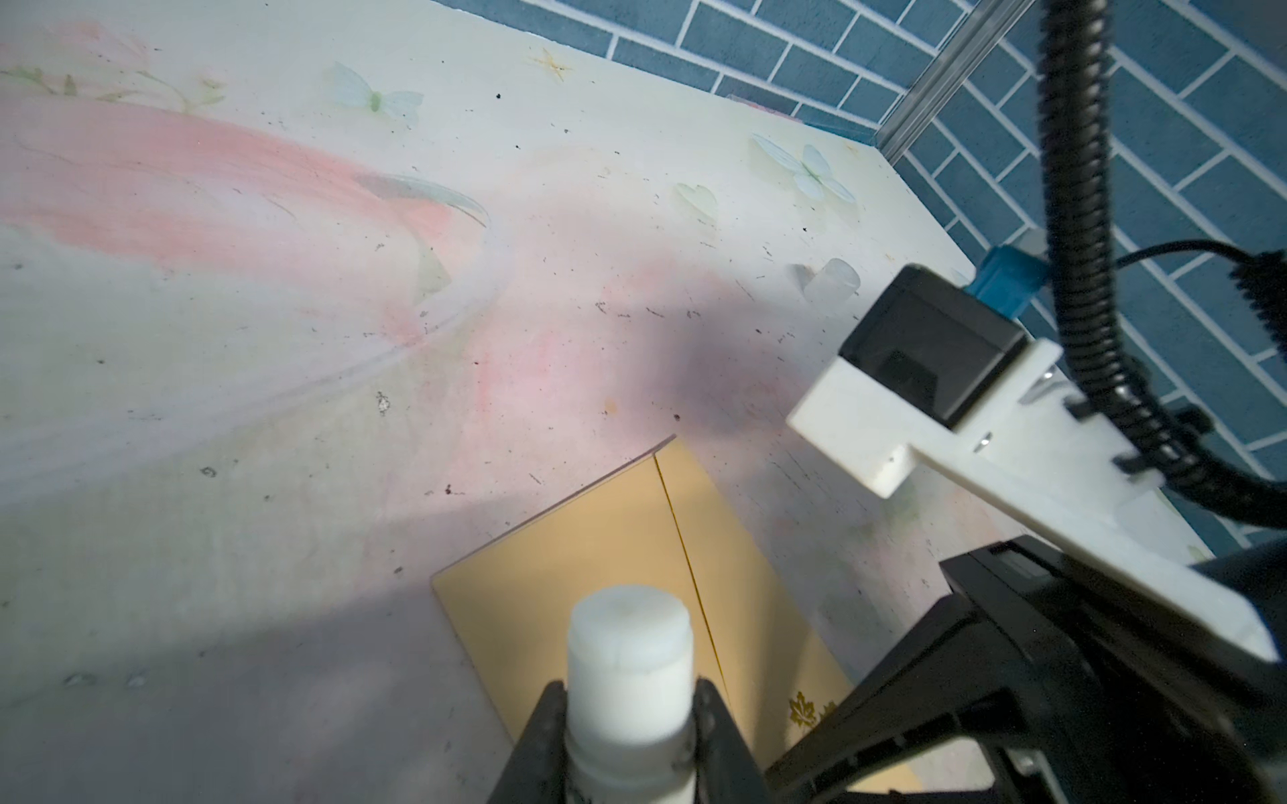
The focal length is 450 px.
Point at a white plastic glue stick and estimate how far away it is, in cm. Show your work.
Location: (632, 735)
Endpoints: (568, 694), (692, 694)
Size in pixels = 692 - 568 = 124 px
Actual size ~ 2.2 cm
Depth = focal length * actual size / size in pixels = 450 * 2.2 / 124 = 8.0 cm
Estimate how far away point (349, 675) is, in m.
0.115
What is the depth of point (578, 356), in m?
0.199
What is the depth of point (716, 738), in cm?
7.4
